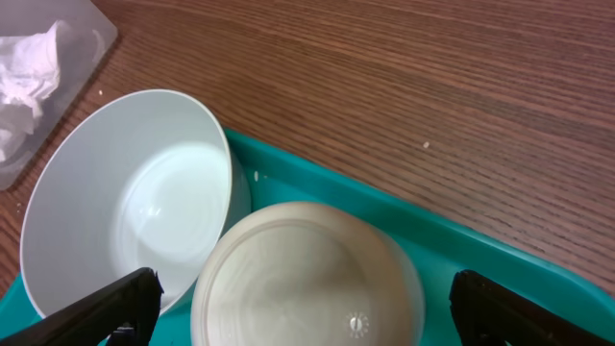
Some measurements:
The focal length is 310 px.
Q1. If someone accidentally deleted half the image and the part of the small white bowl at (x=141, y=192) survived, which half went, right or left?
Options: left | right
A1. right

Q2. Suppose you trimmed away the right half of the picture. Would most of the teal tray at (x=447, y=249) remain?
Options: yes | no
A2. no

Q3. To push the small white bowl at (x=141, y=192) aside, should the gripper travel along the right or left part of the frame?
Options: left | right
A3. left

